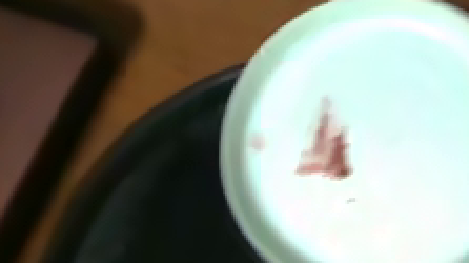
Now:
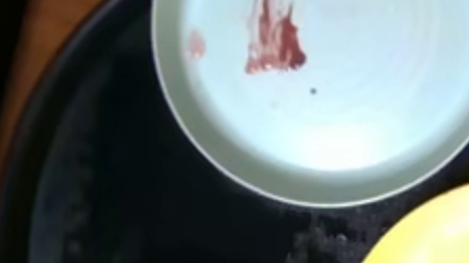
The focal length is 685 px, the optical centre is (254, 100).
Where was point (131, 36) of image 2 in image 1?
[200, 125]
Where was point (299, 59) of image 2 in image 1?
[344, 172]
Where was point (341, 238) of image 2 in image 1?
out of view
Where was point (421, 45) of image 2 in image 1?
[450, 179]
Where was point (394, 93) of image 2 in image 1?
[420, 214]
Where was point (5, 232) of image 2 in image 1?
out of view
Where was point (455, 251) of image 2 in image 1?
out of view
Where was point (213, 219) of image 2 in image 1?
out of view
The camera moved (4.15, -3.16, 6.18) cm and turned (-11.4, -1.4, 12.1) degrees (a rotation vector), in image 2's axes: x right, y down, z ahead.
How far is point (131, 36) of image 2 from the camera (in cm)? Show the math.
Match in image 1: (200, 125)
Lens distortion: small
With the camera's turn undone = (200, 125) rotated by (11.4, 1.4, -12.1) degrees = (208, -2)
Shift in x = 208 - 131 = 77 px
Pixels from centre = 208 - 254 = -46 px
Depth = (focal length * move right - pixels from centre * move ahead) / shift = (685 * 4.15 - (-46) * 6.18) / 77 = (2842.75 - (-284.28)) / 77 = 3127.03 / 77 = 40.6 cm
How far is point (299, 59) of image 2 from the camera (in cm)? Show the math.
Match in image 1: (344, 172)
Lens distortion: small
With the camera's turn undone = (344, 172) rotated by (11.4, 1.4, -12.1) degrees = (360, 14)
Shift in x = 360 - 299 = 61 px
Pixels from centre = 360 - 254 = 106 px
Depth = (focal length * move right - pixels from centre * move ahead) / shift = (685 * 4.15 - 106 * 6.18) / 61 = (2842.75 - 655.08) / 61 = 2187.67 / 61 = 35.9 cm
